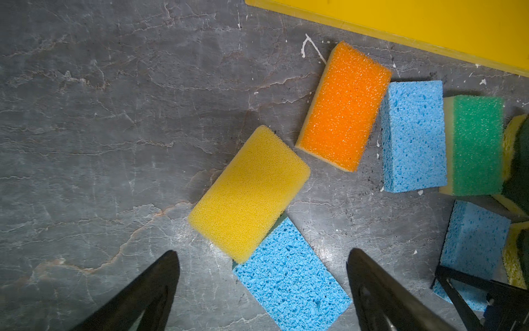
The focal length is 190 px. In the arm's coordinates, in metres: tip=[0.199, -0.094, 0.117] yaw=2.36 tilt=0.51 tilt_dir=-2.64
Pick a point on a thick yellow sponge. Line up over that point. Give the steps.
Thick yellow sponge: pixel (235, 213)
Going straight down, the gripper lands at: (248, 216)
Error right in the image ≈ -0.013 m
Error up in the image ≈ 0.003 m
Image right, in the arm's axes = (cos(yaw), sin(yaw)) = (cos(2.36), sin(2.36)) = (-0.710, 0.704)
Image up, in the arm's axes = (-sin(yaw), cos(yaw)) = (-0.704, -0.710)
Move = error right × image right + error up × image up = -0.013 × (-0.710, 0.704) + 0.003 × (-0.704, -0.710) = (0.007, -0.011) m
Goal = tip + move = (0.199, -0.094) + (0.007, -0.011) = (0.206, -0.105) m
Length of the move = √(0.007² + (-0.011)²) = 0.013 m
Already lined up (within 0.02 m)? 0.013 < 0.02, so yes
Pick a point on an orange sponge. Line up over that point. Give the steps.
Orange sponge: pixel (355, 79)
Going straight down, the gripper lands at: (248, 216)
Error right in the image ≈ 0.116 m
Error up in the image ≈ 0.130 m
Image right, in the arm's axes = (cos(yaw), sin(yaw)) = (cos(2.36), sin(2.36)) = (-0.710, 0.704)
Image up, in the arm's axes = (-sin(yaw), cos(yaw)) = (-0.704, -0.710)
Move = error right × image right + error up × image up = 0.116 × (-0.710, 0.704) + 0.130 × (-0.704, -0.710) = (-0.174, -0.011) m
Goal = tip + move = (0.199, -0.094) + (-0.174, -0.011) = (0.025, -0.105) m
Length of the move = √((-0.174)² + (-0.011)²) = 0.174 m
Already lined up (within 0.02 m)? 0.174 ≥ 0.02, so no
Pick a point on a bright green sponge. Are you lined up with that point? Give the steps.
Bright green sponge: pixel (472, 114)
Going straight down, the gripper lands at: (248, 216)
Error right in the image ≈ 0.272 m
Error up in the image ≈ 0.101 m
Image right, in the arm's axes = (cos(yaw), sin(yaw)) = (cos(2.36), sin(2.36)) = (-0.710, 0.704)
Image up, in the arm's axes = (-sin(yaw), cos(yaw)) = (-0.704, -0.710)
Move = error right × image right + error up × image up = 0.272 × (-0.710, 0.704) + 0.101 × (-0.704, -0.710) = (-0.264, 0.120) m
Goal = tip + move = (0.199, -0.094) + (-0.264, 0.120) = (-0.065, 0.026) m
Length of the move = √((-0.264)² + 0.120²) = 0.290 m
Lined up (within 0.02 m)? 0.290 ≥ 0.02, so no
